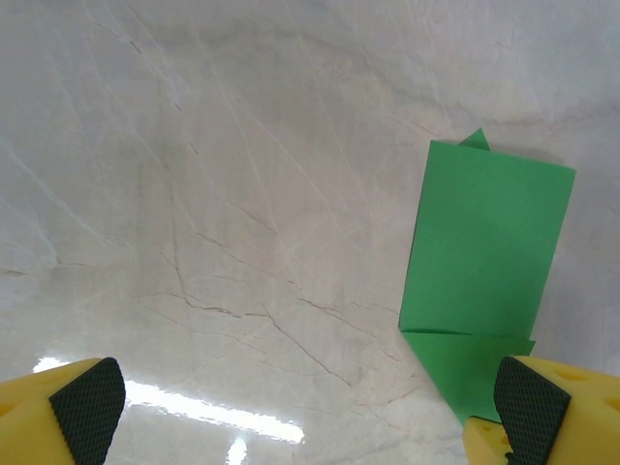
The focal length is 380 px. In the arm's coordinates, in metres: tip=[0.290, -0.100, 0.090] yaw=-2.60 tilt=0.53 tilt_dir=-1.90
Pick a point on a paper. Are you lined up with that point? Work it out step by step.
Paper: pixel (491, 210)
Spot straight below the gripper: (234, 298)
Gap right in the image ≈ 0.143 m
Gap up in the image ≈ 0.033 m
Image right, in the arm's axes = (cos(yaw), sin(yaw)) = (cos(-2.60), sin(-2.60)) = (-0.857, -0.516)
Image up, in the arm's axes = (-sin(yaw), cos(yaw)) = (0.516, -0.857)
Move = gap right * image right + gap up * image up = 0.143 * (-0.857, -0.516) + 0.033 * (0.516, -0.857) = (-0.106, -0.102) m
Target = tip + move = (0.290, -0.100) + (-0.106, -0.102) = (0.184, -0.202) m
Length of the move = sqrt((-0.106)^2 + (-0.102)^2) = 0.147 m
Lined up (within 0.02 m)? 0.147 >= 0.02, so no
